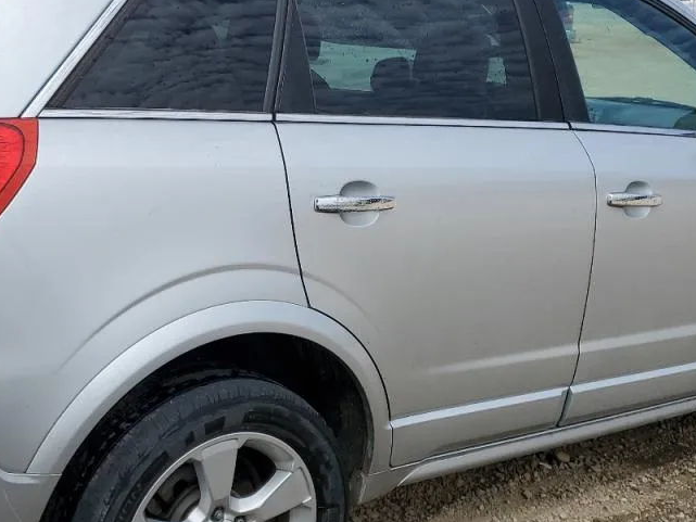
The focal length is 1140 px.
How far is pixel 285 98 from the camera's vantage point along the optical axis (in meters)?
2.65

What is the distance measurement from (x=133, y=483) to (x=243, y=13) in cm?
110

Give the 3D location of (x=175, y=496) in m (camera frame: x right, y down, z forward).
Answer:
(-0.40, 0.54, 2.61)

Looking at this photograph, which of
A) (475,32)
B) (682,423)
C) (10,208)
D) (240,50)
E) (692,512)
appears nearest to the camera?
(10,208)

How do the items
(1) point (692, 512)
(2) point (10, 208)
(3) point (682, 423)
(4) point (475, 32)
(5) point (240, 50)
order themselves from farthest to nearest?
(3) point (682, 423), (1) point (692, 512), (4) point (475, 32), (5) point (240, 50), (2) point (10, 208)

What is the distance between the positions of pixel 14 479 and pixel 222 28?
3.60 ft

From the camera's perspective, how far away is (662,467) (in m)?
4.07

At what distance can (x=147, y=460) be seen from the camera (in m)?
2.39

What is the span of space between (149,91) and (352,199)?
0.53 meters

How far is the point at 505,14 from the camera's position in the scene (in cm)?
317

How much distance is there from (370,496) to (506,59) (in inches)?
48.7

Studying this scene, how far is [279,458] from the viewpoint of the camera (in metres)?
2.67

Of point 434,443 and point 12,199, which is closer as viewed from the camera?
point 12,199

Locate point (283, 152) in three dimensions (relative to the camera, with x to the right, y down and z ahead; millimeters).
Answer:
(-146, -246, 2577)

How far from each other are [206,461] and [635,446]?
2222mm

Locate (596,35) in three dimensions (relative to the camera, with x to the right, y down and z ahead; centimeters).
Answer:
(75, -68, 347)

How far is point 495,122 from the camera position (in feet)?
10.00

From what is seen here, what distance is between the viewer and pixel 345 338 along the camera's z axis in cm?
269

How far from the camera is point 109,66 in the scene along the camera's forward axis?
2394 mm

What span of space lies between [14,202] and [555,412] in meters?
1.75

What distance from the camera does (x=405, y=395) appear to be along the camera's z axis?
2.90 meters

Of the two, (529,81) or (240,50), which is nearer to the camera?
(240,50)
